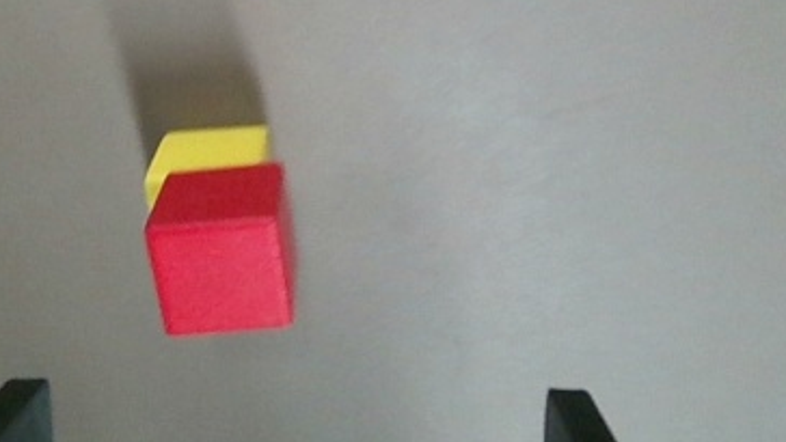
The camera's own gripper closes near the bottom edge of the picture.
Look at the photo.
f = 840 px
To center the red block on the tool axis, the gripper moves 3.9 cm to the left and 1.0 cm up.
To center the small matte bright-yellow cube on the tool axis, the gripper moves 3.9 cm to the left and 3.3 cm up.
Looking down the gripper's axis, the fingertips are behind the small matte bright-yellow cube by 21.9 cm.
